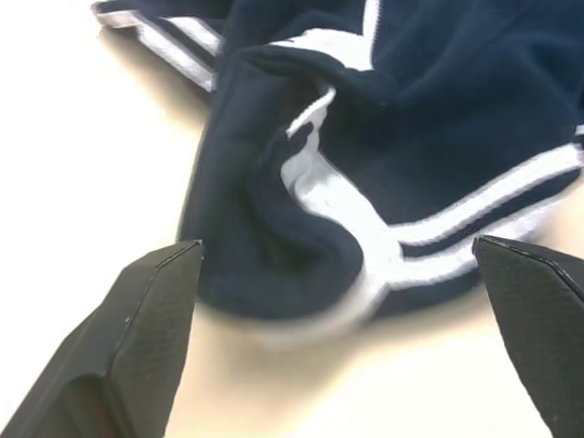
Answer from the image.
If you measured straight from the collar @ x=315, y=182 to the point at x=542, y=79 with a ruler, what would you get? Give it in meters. 0.11 m
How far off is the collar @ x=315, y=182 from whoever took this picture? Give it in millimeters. Roughly 177 mm from the viewpoint.
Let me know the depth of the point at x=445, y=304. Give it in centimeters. Somewhere near 17 cm.
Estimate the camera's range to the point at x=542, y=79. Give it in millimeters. Depth: 170 mm.
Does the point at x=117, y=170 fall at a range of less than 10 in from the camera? Yep.
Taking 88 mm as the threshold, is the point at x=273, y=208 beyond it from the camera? Yep.
